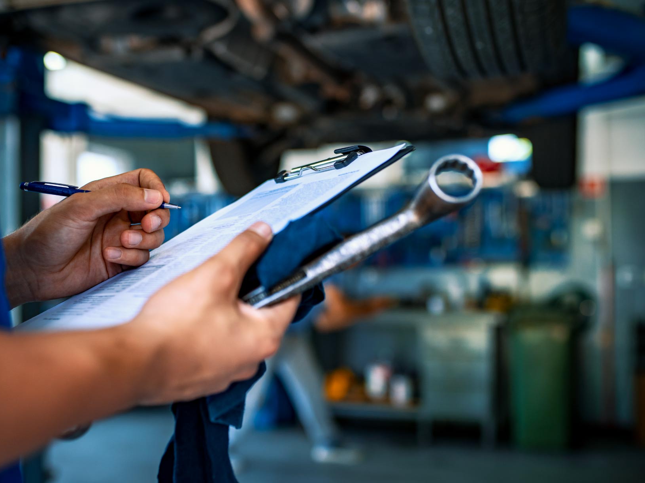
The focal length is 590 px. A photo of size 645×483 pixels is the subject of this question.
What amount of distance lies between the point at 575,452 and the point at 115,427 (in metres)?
3.74

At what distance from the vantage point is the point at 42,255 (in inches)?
31.6

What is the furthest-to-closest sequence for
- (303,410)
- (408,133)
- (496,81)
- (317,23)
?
(303,410), (408,133), (496,81), (317,23)

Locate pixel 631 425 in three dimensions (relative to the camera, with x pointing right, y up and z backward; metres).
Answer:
(2.60, -1.55, -5.20)

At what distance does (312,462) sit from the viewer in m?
4.21

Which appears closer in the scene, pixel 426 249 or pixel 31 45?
pixel 31 45

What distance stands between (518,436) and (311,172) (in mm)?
4518

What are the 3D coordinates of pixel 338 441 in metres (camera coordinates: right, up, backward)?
(0.11, -1.46, -4.35)

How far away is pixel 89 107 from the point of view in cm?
275

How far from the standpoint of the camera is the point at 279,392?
5.28 meters

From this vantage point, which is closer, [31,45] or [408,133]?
[31,45]

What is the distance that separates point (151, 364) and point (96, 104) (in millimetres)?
7667

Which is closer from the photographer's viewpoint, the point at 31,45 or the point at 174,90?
the point at 31,45

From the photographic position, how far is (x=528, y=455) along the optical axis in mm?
4528

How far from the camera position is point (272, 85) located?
2974 mm

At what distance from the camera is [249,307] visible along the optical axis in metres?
0.58

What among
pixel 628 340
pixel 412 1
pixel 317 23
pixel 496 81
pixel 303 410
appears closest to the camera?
pixel 412 1

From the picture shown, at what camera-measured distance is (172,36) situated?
2323 millimetres

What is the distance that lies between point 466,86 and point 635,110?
344cm

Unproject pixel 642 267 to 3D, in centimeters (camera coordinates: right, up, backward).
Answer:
(272, -22, -525)

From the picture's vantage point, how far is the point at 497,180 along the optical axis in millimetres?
5522

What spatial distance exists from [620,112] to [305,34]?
4.47m

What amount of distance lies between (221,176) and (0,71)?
166cm
